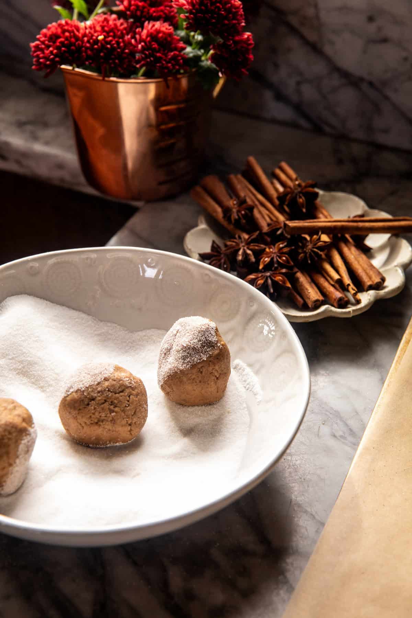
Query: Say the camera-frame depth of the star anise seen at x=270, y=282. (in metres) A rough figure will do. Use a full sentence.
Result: Measured from the camera, the star anise seen at x=270, y=282 is 0.48 m away.
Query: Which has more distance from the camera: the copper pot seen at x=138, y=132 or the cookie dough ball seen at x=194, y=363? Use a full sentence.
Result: Measured from the camera, the farther of the cookie dough ball seen at x=194, y=363 and the copper pot seen at x=138, y=132 is the copper pot.
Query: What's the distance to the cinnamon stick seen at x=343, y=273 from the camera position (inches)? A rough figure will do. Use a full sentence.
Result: Relative to the camera, the cinnamon stick seen at x=343, y=273 sits at a depth of 20 in.
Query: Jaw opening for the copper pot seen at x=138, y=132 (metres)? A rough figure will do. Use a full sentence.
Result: The physical width of the copper pot seen at x=138, y=132 comes out to 0.09 m.
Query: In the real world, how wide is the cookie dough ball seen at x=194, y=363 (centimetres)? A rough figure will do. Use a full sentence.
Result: The estimated width of the cookie dough ball seen at x=194, y=363 is 4 cm.
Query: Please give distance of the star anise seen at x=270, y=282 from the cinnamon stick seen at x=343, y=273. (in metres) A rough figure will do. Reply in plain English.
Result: Straight-line distance, the star anise seen at x=270, y=282 to the cinnamon stick seen at x=343, y=273: 0.05 m.
